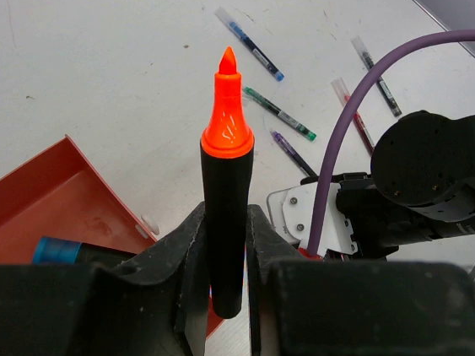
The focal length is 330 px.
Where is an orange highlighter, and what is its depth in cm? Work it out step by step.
Position in the image: (226, 179)
Endpoints: (202, 181), (250, 184)
Size in the image = sqrt((250 - 202)^2 + (184 - 181)^2) = 48 px
Actual size ≈ 1.6 cm
Distance = focal length * actual size / size in the image = 330 * 1.6 / 48 = 11.0 cm
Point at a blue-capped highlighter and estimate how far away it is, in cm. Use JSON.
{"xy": [59, 249], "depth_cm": 26.7}
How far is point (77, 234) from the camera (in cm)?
29.2
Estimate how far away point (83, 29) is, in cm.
43.6
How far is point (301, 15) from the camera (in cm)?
51.5
